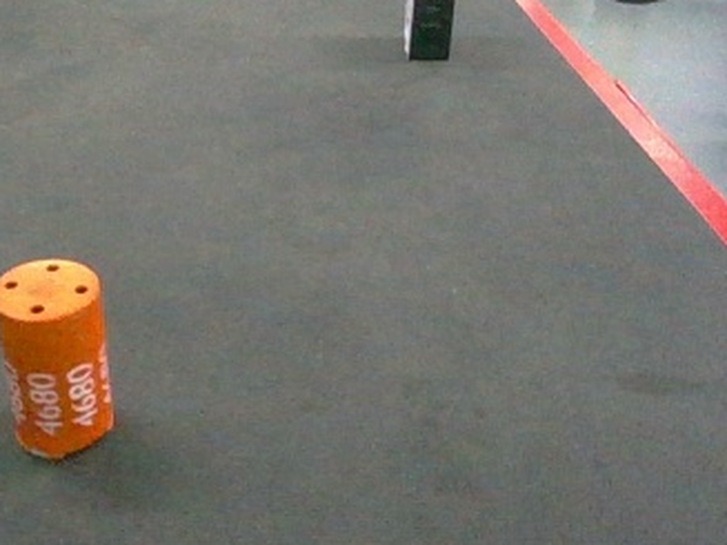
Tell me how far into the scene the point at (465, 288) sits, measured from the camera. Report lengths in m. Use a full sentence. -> The point at (465, 288) has a depth from the camera of 0.549 m.
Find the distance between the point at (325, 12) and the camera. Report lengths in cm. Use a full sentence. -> Relative to the camera, the point at (325, 12) sits at a depth of 103.5 cm.
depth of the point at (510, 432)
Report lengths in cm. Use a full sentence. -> Along the camera's viewing axis, the point at (510, 432) is 43.9 cm out.
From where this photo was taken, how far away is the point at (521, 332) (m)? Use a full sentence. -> Relative to the camera, the point at (521, 332) sits at a depth of 0.514 m.
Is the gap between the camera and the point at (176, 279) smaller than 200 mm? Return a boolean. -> False
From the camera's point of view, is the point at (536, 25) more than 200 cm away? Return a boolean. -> False
